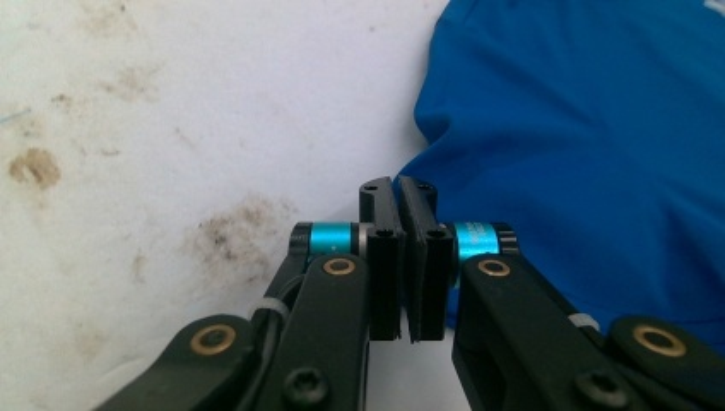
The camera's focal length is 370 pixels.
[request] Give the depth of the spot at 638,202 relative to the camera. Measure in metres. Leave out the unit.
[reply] 0.142
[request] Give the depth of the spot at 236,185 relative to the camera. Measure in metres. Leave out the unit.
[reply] 0.122
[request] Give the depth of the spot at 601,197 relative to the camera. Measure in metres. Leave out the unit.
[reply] 0.133
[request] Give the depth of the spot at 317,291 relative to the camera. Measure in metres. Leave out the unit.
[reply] 0.064
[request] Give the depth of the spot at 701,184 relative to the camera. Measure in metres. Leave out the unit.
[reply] 0.152
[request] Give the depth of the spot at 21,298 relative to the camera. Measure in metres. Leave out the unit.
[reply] 0.095
